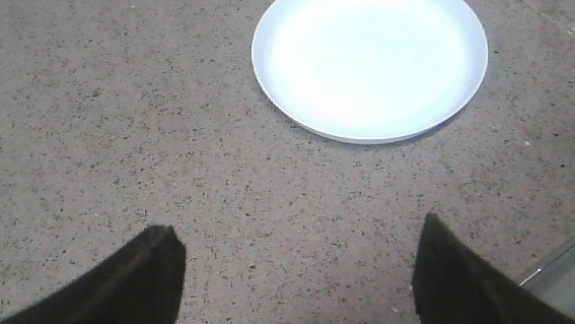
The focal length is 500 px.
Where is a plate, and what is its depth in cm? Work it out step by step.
Position in the image: (369, 54)
Endpoints: (252, 55), (487, 55)
Apparent size = 487 - 252 = 235 px
Actual size: about 18.1 cm
Distance from the camera = focal length * actual size / apparent size = 500 * 18.1 / 235 = 38.5 cm
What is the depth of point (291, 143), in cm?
36.9
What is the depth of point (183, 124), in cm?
38.6
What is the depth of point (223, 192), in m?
0.351
